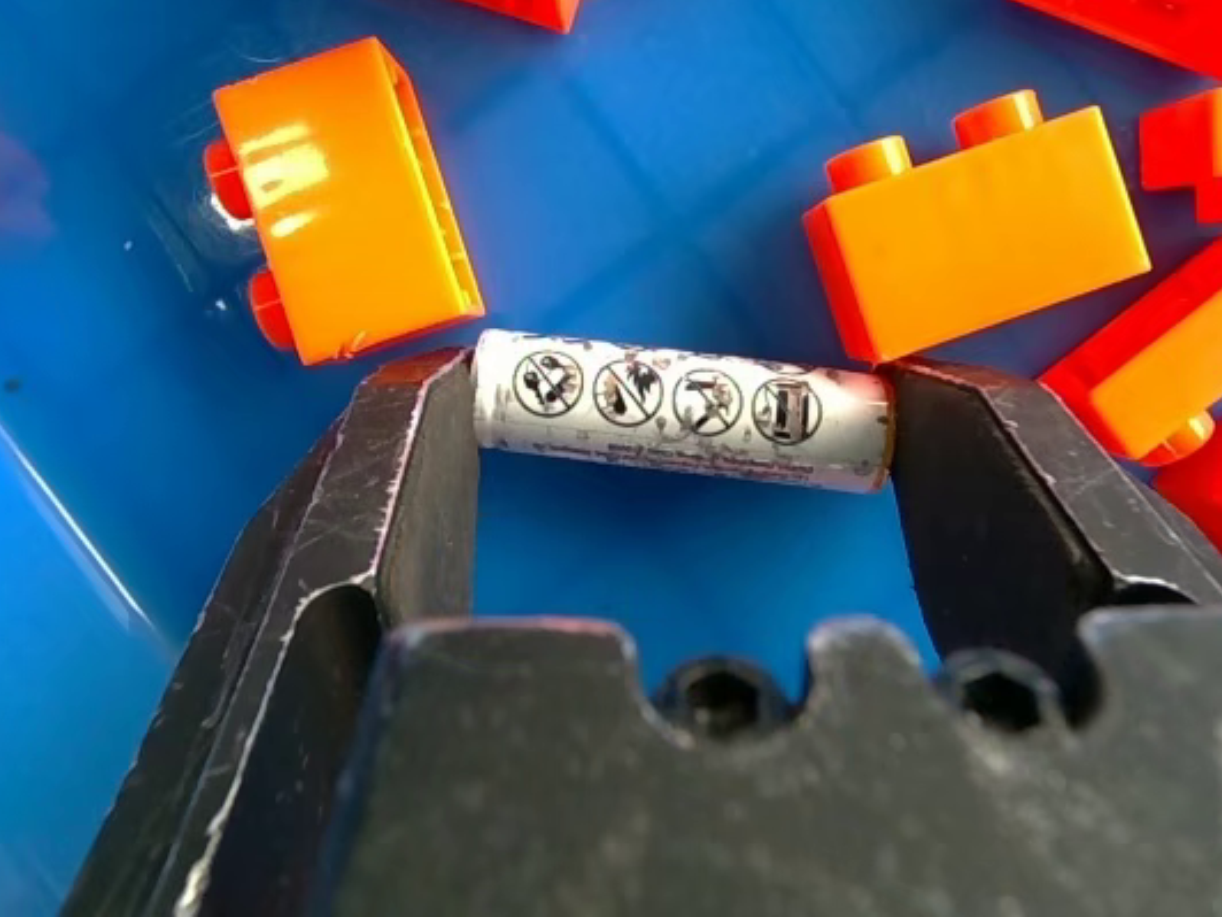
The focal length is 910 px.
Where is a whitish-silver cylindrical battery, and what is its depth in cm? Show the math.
Position in the image: (561, 398)
Endpoints: (477, 387), (890, 436)
Size in the image = sqrt((890 - 477)^2 + (436 - 387)^2) = 416 px
True size ≈ 4.7 cm
Depth = focal length * true size / size in the image = 910 * 4.7 / 416 = 10.3 cm
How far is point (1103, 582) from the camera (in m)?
0.064
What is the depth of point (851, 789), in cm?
5.1
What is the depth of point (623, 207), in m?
0.119
